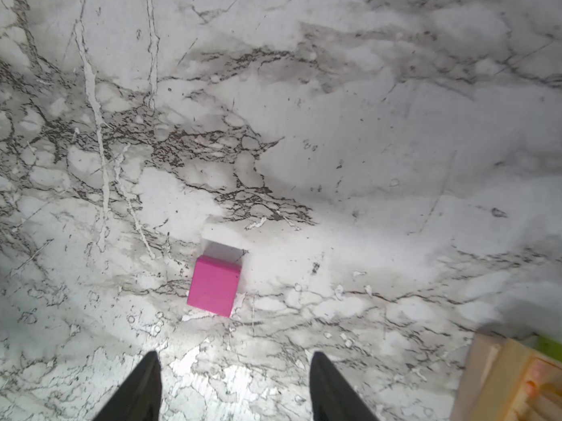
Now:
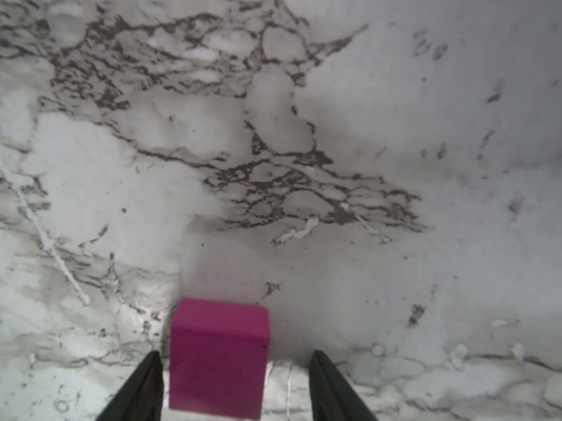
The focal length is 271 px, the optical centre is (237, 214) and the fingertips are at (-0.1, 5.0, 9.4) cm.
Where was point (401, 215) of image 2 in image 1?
[304, 217]
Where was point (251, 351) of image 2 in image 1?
[231, 277]
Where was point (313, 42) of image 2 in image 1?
[262, 142]
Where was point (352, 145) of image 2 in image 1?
[280, 185]
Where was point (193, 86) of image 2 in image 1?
[212, 158]
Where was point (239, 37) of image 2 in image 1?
[232, 139]
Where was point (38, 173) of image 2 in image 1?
[139, 193]
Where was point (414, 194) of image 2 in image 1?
[309, 207]
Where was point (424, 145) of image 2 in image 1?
[311, 185]
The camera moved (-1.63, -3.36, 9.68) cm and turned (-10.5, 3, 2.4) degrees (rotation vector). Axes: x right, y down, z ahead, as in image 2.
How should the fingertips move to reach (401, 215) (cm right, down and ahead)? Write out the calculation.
Match in image 1: (304, 217)
Lens distortion: small
Corrected for the turn = (304, 217) rotated by (10.5, -3, -2.4) degrees = (289, 165)
Parallax in x = 289 - 401 = -112 px
Pixels from centre = 289 - 237 = 52 px
Depth = (focal length * move right - pixels from centre * move ahead) / parallax = (271 * (-1.63) - 52 * 9.68) / (-112) = (-441.73 - 503.36) / (-112) = -945.09 / (-112) = 8.4 cm
Right of the camera = (x - centre x) * depth / focal length = (401 - 237) * 8.4 / 271 = 5.1 cm
Down from the camera = (y - centre y) * depth / focal length = (215 - 214) * 8.4 / 271 = 0.0 cm
Offset = (right, down, depth) - fingertips = (5.1, 0.0, 8.4) - (-0.1, 5.0, 9.4) = (5.2, -5.0, -1.0) cm
Would closing now pinch that exact spot? no
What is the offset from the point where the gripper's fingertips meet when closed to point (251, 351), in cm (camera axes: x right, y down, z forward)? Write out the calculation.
Match in image 1: (231, 277)
Lens distortion: small
Corrected for the turn = (231, 277) rotated by (10.5, -3, -2.4) degrees = (219, 227)
Parallax in y = 227 - 351 = -124 px
Pixels from centre = 227 - 214 = 13 px
Depth = (focal length * move down - pixels from centre * move ahead) / parallax = (271 * (-3.36) - 13 * 9.68) / (-124) = (-910.56 - 125.84) / (-124) = -1036.4 / (-124) = 8.4 cm
Right of the camera: about 0.5 cm
Down from the camera: about 4.0 cm
Offset = (right, down, depth) - fingertips = (0.5, 4.0, 8.4) - (-0.1, 5.0, 9.4) = (0.6, -1.0, -1.0) cm
Would closing now pinch that exact spot? maybe
